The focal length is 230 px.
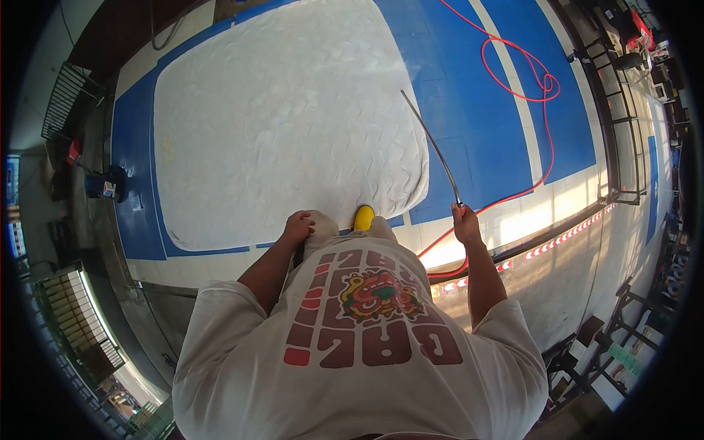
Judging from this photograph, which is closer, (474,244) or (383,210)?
(474,244)

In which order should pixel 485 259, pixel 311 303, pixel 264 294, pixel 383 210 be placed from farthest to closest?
pixel 383 210
pixel 485 259
pixel 264 294
pixel 311 303

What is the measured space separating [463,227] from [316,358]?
48.5cm

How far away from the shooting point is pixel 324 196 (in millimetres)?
1283

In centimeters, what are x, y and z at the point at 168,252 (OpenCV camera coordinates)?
(-158.4, 58.0, 138.4)

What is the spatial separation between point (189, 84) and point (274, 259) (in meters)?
1.66

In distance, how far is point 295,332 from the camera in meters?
0.20

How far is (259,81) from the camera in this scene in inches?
50.11

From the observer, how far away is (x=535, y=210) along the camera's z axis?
1.22 meters

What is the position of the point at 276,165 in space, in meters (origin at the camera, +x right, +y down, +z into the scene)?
(-0.457, -0.120, 1.309)

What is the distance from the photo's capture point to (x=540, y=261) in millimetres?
1184

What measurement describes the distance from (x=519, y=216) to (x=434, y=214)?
0.66 metres

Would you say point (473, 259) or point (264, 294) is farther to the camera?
point (473, 259)

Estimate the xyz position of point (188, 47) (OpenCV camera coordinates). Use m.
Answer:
(-1.362, -1.144, 1.230)

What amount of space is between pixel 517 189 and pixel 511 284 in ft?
2.31

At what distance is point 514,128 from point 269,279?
5.228 ft

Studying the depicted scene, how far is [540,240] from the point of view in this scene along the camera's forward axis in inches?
47.80

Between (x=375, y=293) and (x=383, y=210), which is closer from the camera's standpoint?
(x=375, y=293)

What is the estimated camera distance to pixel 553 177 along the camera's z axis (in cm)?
117.4

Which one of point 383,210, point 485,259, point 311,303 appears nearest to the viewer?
point 311,303

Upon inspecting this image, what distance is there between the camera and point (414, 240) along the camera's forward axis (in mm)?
1299

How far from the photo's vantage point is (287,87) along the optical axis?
1266 millimetres

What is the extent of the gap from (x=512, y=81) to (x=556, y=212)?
3.536 feet
